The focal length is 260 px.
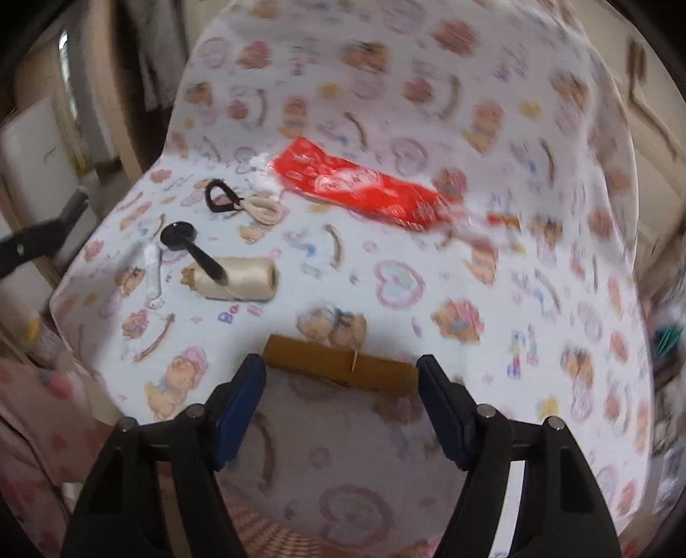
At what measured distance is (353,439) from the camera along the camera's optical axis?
4.05 inches

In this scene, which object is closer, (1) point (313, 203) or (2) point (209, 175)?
(1) point (313, 203)

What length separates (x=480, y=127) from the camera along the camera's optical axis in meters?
0.16

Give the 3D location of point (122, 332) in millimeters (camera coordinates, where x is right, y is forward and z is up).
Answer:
(-147, 130, -28)

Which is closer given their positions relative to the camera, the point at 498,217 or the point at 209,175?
the point at 498,217

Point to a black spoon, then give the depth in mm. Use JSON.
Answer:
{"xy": [193, 249], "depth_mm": 145}

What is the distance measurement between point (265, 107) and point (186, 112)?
0.10 metres

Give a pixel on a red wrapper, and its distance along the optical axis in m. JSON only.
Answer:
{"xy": [360, 189], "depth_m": 0.195}

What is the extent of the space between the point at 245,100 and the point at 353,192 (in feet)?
0.47

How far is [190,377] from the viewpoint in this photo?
117 mm

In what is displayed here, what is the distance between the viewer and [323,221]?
7.47 inches

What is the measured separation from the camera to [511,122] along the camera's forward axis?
14.1 cm

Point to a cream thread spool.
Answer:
[240,279]

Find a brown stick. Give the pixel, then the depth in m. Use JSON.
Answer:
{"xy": [338, 365], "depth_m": 0.112}

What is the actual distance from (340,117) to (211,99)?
137mm

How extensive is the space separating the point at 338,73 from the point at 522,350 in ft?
0.80

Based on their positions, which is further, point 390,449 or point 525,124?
point 525,124

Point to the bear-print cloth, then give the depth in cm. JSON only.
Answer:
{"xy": [536, 279], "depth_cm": 16.1}

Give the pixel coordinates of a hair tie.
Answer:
(218, 198)

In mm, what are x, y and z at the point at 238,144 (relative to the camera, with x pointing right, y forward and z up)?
(-109, 233, 154)

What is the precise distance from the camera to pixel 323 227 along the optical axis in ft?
0.61

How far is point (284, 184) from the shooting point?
206 mm

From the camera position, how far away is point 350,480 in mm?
91
